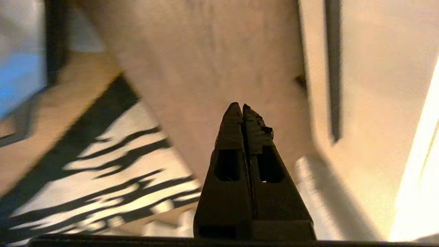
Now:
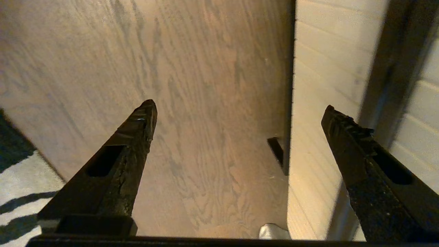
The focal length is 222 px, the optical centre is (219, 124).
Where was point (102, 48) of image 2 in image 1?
[179, 21]
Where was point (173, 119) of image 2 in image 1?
[225, 67]
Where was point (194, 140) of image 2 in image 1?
[240, 83]
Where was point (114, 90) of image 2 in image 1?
[187, 50]
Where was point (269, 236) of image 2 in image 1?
[305, 163]
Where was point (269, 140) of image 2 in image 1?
[296, 78]
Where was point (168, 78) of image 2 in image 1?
[220, 37]
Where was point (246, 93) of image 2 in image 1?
[274, 42]
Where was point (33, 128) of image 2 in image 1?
[140, 82]
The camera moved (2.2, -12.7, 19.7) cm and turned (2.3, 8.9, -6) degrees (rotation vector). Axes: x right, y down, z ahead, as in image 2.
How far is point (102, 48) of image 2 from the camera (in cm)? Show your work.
Same point in image 1: (179, 21)
Lens distortion: small
Corrected for the turn = (179, 21) rotated by (-2.3, -8.9, 6) degrees = (154, 23)
Shift in x = 154 - 102 = 52 px
Pixels from centre = 154 - 219 = -65 px
Depth = (focal length * move right - pixels from centre * move ahead) / shift = (222 * 2.2 - (-65) * 19.7) / 52 = (488.4 - (-1280.5)) / 52 = 1768.9 / 52 = 34.0 cm
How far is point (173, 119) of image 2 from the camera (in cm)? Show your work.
Same point in image 1: (225, 67)
Lens distortion: small
Corrected for the turn = (225, 67) rotated by (-2.3, -8.9, 6) degrees = (196, 75)
Shift in y = 75 - 119 = -44 px
Pixels from centre = 75 - 124 = -49 px
Depth = (focal length * move down - pixels from centre * move ahead) / shift = (222 * (-12.7) - (-49) * 19.7) / (-44) = (-2819.4 - (-965.3)) / (-44) = -1854.1 / (-44) = 42.1 cm
